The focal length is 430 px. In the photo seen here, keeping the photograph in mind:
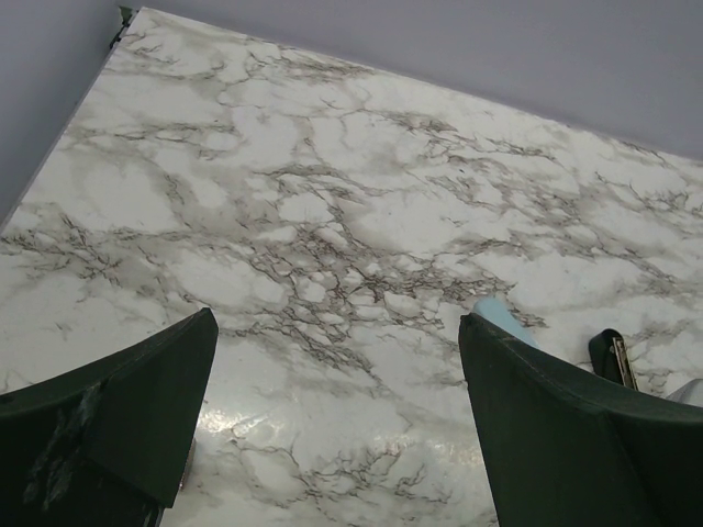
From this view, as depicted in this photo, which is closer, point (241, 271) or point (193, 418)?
point (193, 418)

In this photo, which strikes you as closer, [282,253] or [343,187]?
[282,253]

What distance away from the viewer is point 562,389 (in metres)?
0.082

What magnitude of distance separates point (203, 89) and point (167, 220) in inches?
7.37

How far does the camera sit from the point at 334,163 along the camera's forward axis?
1.656ft

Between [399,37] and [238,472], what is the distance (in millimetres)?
538

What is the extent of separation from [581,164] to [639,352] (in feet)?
0.876

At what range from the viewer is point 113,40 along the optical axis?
0.548 metres

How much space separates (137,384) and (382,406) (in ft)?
1.055

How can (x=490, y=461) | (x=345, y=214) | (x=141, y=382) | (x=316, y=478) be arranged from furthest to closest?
(x=345, y=214), (x=316, y=478), (x=490, y=461), (x=141, y=382)

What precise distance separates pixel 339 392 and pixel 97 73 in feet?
1.598

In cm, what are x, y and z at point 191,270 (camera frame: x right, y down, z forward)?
(-15.6, 0.2, 41.2)

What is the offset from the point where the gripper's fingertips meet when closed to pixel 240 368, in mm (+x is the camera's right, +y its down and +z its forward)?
(-95, 70, 233)

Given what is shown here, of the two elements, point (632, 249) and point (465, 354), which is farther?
point (632, 249)

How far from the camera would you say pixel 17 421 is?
0.062m

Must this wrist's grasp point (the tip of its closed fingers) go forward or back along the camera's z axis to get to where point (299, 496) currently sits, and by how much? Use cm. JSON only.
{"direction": "forward", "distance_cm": 19.9}

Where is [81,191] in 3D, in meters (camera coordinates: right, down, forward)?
(-0.272, -0.077, 0.424)

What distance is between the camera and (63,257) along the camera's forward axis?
1.287 ft

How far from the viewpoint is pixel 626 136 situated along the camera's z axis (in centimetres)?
63.7

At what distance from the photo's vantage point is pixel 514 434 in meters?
0.100

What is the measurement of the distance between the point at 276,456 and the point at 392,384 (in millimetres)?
121

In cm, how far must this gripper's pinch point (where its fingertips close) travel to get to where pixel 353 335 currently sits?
27.2

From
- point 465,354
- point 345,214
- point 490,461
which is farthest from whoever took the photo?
point 345,214

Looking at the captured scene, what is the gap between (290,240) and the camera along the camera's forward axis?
1.470ft

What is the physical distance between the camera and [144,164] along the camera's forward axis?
0.453 meters

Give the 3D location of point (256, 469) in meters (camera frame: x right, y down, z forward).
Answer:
(-0.080, 0.164, 0.350)

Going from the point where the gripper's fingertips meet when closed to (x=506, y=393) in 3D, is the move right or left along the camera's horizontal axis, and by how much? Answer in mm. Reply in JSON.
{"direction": "right", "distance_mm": 44}
